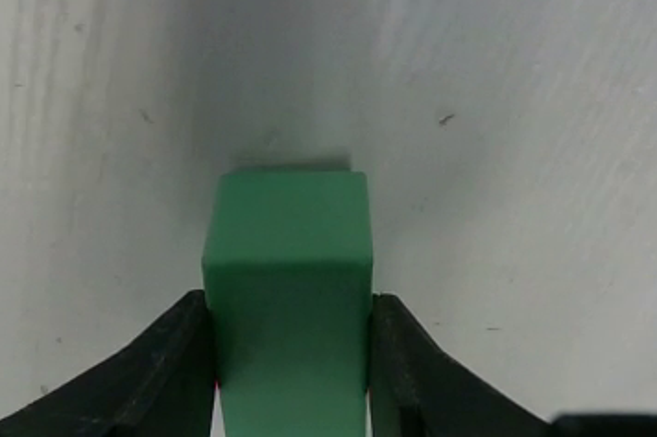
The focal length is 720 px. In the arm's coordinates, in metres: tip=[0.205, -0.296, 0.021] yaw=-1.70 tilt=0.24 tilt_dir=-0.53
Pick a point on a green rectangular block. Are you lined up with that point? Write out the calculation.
Green rectangular block: at (286, 312)
Where the gripper would land: (285, 343)
Error right in the picture ≈ 0.000 m
Error up in the picture ≈ 0.015 m
Picture right, in the arm's axes = (cos(yaw), sin(yaw)) = (cos(-1.70), sin(-1.70)) = (-0.129, -0.992)
Picture up, in the arm's axes = (-sin(yaw), cos(yaw)) = (0.992, -0.129)
Move = error right × picture right + error up × picture up = 0.000 × (-0.129, -0.992) + 0.015 × (0.992, -0.129) = (0.015, -0.002) m
Target = tip + move = (0.205, -0.296) + (0.015, -0.002) = (0.220, -0.298) m
Distance to move = √(0.015² + (-0.002)²) = 0.015 m
Lined up (within 0.02 m)? 0.015 < 0.02, so yes
